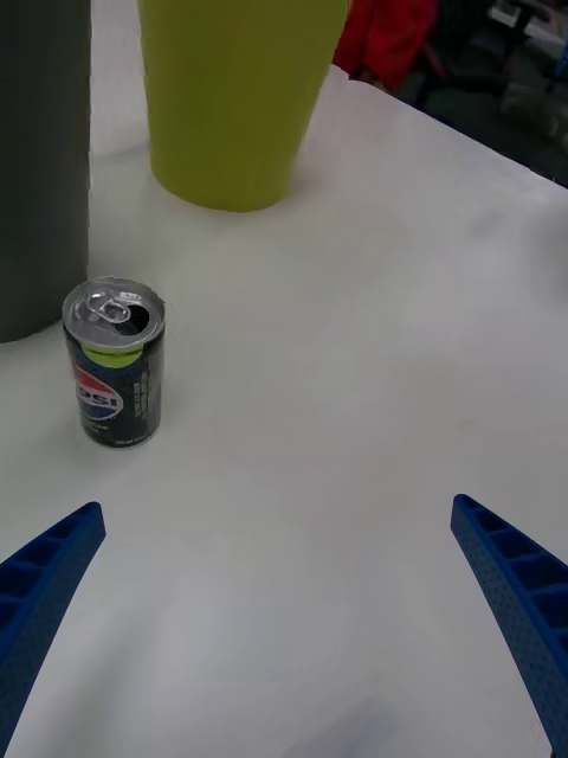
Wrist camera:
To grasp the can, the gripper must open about 0.05m.
